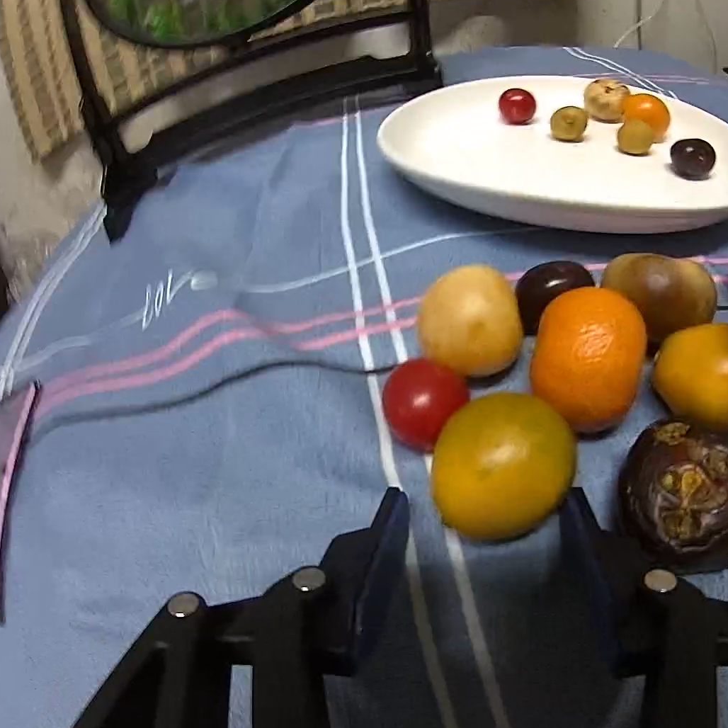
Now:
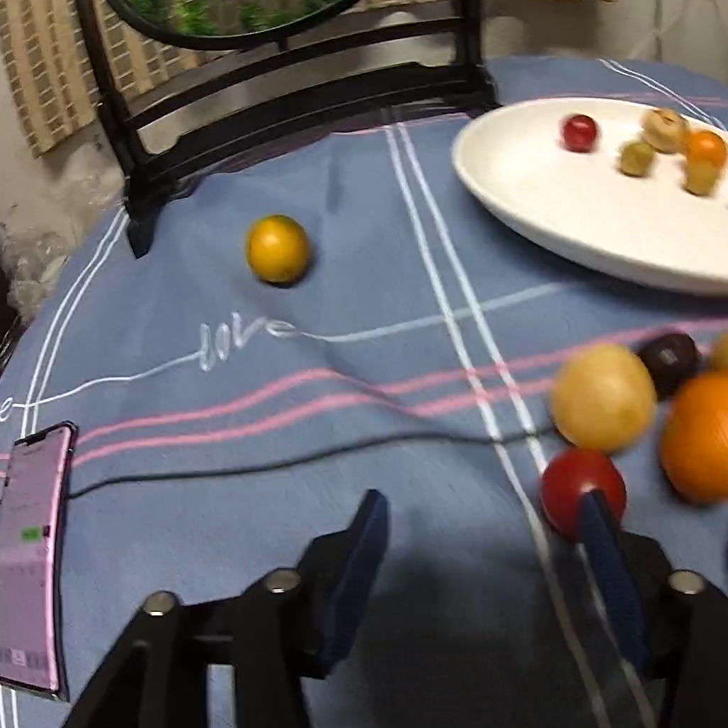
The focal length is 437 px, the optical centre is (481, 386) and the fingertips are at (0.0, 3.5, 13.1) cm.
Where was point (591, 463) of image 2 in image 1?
[429, 374]
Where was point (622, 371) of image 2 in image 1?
[479, 287]
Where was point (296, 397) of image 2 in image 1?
[203, 338]
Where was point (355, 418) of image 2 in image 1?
[242, 351]
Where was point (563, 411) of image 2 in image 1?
[420, 329]
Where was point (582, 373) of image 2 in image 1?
[439, 291]
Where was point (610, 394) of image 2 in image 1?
[461, 307]
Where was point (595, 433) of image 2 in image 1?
[443, 346]
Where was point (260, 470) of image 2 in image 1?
[170, 404]
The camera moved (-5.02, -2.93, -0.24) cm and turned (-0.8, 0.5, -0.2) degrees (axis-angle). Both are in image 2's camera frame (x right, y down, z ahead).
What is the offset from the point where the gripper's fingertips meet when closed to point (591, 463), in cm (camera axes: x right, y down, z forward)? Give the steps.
In image 1: (429, 374)
Lens distortion: small
With the camera's turn undone = (429, 374) rotated by (0.8, -0.5, 0.2) degrees = (425, 368)
Parallax in x = 425 - 591 = -166 px
Pixels from centre = 425 - 481 = -56 px
Depth = (focal length * move right - pixels from centre * move ahead) / parallax = (437 * (-5.02) - (-56) * (-0.24)) / (-166) = (-2193.74 - 13.44) / (-166) = -2207.18 / (-166) = 13.3 cm
Right of the camera = (x - centre x) * depth / focal length = (591 - 481) * 13.3 / 437 = 3.3 cm
Down from the camera = (y - centre y) * depth / focal length = (463 - 386) * 13.3 / 437 = 2.3 cm
From the fingertips = (right, down, depth) - fingertips = (3.3, 2.3, 13.3) - (0.0, 3.5, 13.1) = (3.3, -1.2, 0.2) cm
If I closed now, would that point be between the fingertips? maybe
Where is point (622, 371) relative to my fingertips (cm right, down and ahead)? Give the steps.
In image 1: (479, 287)
Lens distortion: small
With the camera's turn undone = (479, 287) rotated by (0.8, -0.5, 0.2) degrees = (476, 281)
Parallax in x = 476 - 622 = -146 px
Pixels from centre = 476 - 481 = -5 px
Depth = (focal length * move right - pixels from centre * move ahead) / parallax = (437 * (-5.02) - (-5) * (-0.24)) / (-146) = (-2193.74 - 1.2) / (-146) = -2194.94 / (-146) = 15.0 cm
Right of the camera: about 5.0 cm
Down from the camera: about -0.5 cm
From the fingertips = (right, down, depth) - fingertips = (5.0, -0.5, 15.0) - (0.0, 3.5, 13.1) = (5.0, -4.0, 1.9) cm
If I closed now, would that point be between the fingertips? no
